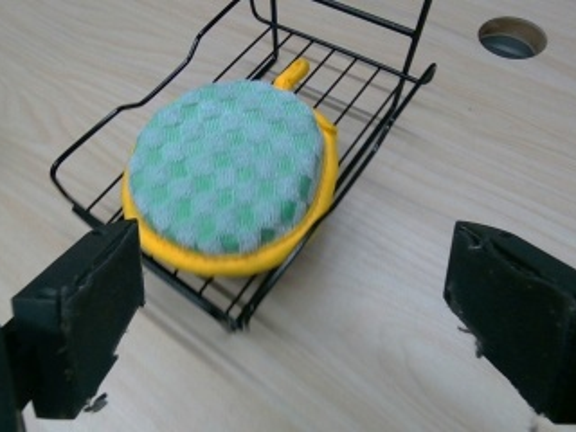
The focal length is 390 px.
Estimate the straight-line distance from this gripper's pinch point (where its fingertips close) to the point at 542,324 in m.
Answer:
0.062

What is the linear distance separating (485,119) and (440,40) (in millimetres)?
85

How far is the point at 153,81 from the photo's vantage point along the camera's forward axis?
1.036 feet

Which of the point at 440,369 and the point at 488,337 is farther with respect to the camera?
the point at 440,369

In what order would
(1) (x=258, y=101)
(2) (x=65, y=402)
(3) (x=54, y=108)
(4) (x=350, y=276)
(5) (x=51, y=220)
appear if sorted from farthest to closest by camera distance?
(3) (x=54, y=108) → (5) (x=51, y=220) → (4) (x=350, y=276) → (1) (x=258, y=101) → (2) (x=65, y=402)

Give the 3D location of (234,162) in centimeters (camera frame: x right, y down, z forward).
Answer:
(-2.7, -2.6, 19.4)

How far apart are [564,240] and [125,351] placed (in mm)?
263

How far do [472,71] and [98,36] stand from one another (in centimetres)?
32.3

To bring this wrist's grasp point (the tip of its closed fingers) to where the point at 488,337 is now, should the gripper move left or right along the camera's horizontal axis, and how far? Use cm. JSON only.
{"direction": "right", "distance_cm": 4.1}

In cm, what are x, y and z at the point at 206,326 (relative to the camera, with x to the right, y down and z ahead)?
(-4.7, 6.4, 22.2)

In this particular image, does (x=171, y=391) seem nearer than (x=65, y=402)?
No

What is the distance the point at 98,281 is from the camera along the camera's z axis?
7.0 cm

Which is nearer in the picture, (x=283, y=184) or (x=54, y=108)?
(x=283, y=184)

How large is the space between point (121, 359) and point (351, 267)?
5.63 inches

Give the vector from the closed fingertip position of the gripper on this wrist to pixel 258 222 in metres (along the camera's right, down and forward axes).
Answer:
(-0.014, -0.003, 0.071)

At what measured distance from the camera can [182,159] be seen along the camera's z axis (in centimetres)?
19.5

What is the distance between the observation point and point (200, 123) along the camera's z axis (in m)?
0.204

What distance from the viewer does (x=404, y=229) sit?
24.7 centimetres

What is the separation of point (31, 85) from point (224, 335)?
28.0cm

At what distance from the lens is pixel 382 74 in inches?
12.12

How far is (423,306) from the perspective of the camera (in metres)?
0.224

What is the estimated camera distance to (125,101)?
30.7 centimetres

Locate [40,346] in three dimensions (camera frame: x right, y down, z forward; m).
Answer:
(-0.041, 0.021, 0.061)

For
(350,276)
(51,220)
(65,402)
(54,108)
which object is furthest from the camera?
(54,108)

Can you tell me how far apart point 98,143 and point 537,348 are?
11.75 inches

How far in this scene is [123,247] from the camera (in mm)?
80

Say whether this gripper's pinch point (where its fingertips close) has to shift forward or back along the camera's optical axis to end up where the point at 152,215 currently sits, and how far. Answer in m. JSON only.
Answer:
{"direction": "forward", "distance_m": 0.073}
